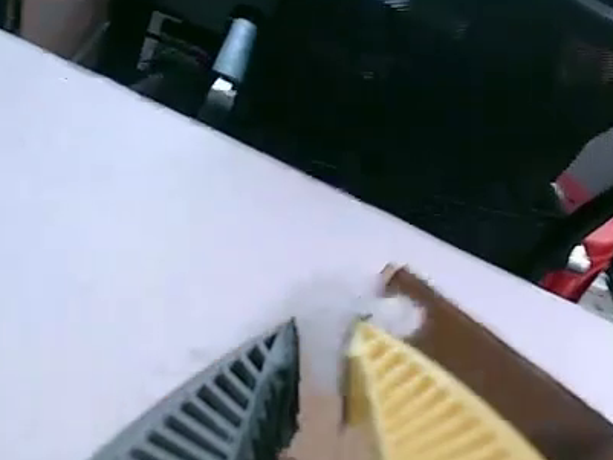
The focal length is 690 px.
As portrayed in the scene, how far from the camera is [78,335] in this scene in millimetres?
310

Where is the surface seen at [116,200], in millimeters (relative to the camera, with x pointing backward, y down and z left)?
(-390, -16, 106)

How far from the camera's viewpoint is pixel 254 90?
0.763m

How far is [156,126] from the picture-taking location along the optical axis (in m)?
0.465

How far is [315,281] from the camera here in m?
0.410

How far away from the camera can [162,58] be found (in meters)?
1.608

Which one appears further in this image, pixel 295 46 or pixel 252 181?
pixel 295 46

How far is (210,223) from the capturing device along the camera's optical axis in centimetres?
41.0

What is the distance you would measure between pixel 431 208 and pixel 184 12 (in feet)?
2.950

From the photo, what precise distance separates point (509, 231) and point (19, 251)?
0.626m

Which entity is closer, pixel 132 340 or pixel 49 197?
pixel 132 340

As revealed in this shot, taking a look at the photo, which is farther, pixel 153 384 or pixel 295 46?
pixel 295 46

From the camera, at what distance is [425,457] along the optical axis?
0.094 meters

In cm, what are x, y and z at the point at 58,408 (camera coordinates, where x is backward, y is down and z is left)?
(-28.0, 7.0, 9.7)

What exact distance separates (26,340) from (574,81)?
540 millimetres

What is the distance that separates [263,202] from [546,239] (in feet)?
1.648

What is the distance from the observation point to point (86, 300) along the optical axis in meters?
0.327
